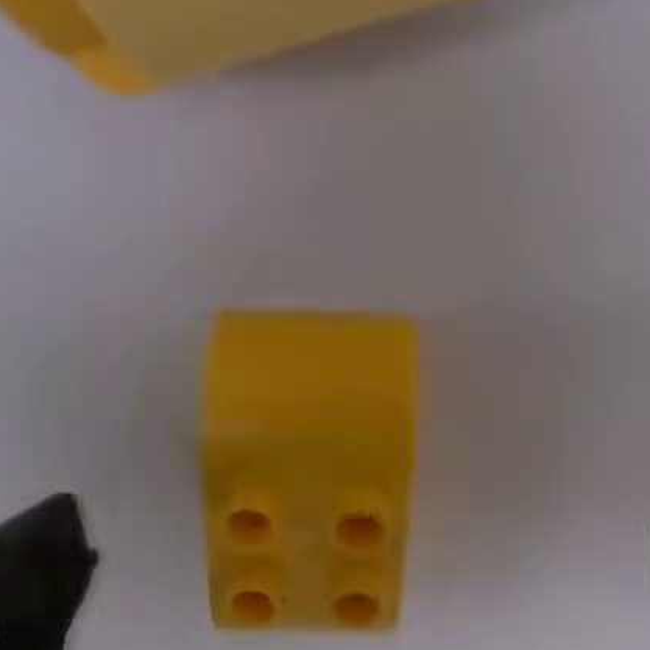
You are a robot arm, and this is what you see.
Question: Trimming one side off the image so that the deep amber-yellow curved plastic block near column 136, row 28 stays in, which side goes, the right or left? Answer in JSON.
Answer: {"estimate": "right"}

Question: Of two statements, 'the deep amber-yellow curved plastic block near column 136, row 28 is left of the centre' and 'the deep amber-yellow curved plastic block near column 136, row 28 is right of the centre', which is true, the second or the first? Answer in JSON.
Answer: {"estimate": "the first"}

